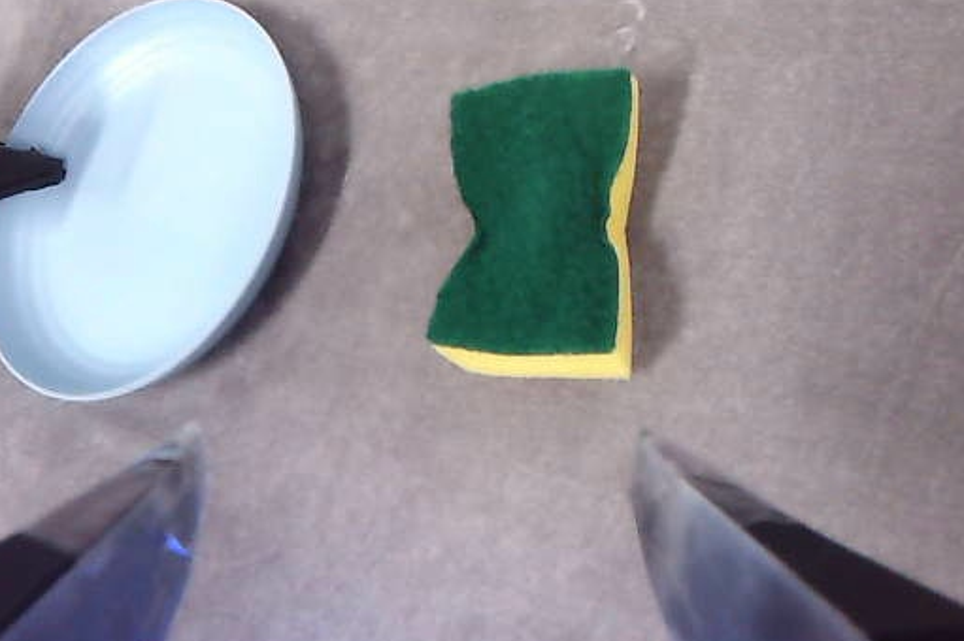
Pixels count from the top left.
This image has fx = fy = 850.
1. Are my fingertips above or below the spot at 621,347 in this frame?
below
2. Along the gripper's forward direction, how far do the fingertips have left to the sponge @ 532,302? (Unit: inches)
5.5 inches
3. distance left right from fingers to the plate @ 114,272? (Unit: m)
left by 0.148 metres
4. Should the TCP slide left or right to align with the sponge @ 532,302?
right
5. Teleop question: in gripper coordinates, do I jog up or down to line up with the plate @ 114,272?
down
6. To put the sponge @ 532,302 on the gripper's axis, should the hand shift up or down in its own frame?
down
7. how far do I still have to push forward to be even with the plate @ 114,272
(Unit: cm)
27.5 centimetres
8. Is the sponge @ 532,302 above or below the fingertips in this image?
above
